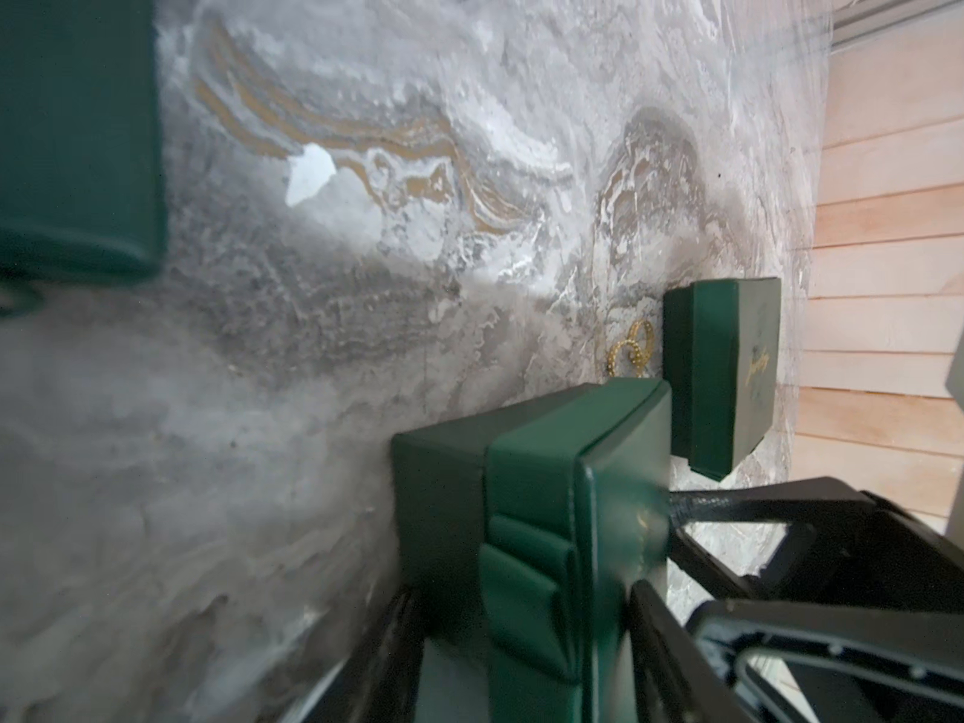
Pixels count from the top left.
| required lateral move for the marble | right |
| wrist-cam TCP alignment to the green lift-off lid box seen at column 719, row 315 | right 0.09 m, up 0.03 m |
| fingertip approach distance the marble | 0.09 m |
